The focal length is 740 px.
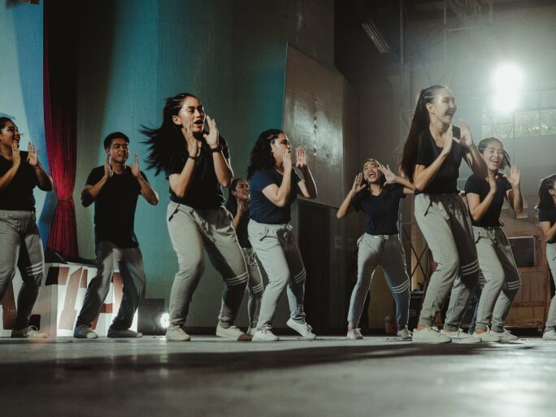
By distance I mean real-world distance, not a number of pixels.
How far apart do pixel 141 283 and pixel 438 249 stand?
2226mm

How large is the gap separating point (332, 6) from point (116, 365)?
36.6 feet

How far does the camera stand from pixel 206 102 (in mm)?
10169

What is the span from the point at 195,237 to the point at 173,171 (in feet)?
1.59

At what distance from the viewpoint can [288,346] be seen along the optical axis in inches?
157

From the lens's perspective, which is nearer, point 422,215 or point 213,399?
point 213,399

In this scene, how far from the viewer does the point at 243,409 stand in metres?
1.20

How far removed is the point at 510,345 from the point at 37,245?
3.51 meters

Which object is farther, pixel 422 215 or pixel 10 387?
pixel 422 215

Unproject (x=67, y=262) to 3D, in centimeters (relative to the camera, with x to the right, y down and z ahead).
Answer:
(-236, 61, 833)

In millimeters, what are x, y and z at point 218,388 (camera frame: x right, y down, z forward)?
(-121, 366, 1503)

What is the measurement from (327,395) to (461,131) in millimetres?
3966

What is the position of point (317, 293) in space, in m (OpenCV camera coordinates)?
(0.68, 1.48, 12.81)

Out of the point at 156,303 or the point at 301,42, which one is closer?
the point at 156,303

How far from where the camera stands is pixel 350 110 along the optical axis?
54.9ft

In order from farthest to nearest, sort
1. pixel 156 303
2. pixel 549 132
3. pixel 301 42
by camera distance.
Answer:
pixel 549 132 > pixel 301 42 > pixel 156 303

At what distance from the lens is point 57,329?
7857mm

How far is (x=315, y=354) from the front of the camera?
3.00 m

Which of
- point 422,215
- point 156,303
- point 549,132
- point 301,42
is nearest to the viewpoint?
point 422,215

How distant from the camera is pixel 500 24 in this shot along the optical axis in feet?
55.5

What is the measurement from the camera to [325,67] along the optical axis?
39.2ft

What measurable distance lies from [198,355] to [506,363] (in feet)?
3.68

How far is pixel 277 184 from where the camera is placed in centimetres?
570
